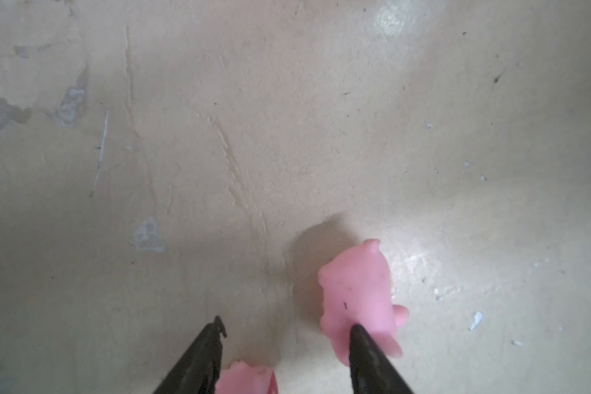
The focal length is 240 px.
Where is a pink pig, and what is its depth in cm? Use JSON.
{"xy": [355, 277], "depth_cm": 10.0}
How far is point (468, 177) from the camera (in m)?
0.120
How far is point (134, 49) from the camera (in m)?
0.117
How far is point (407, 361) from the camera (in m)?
0.123
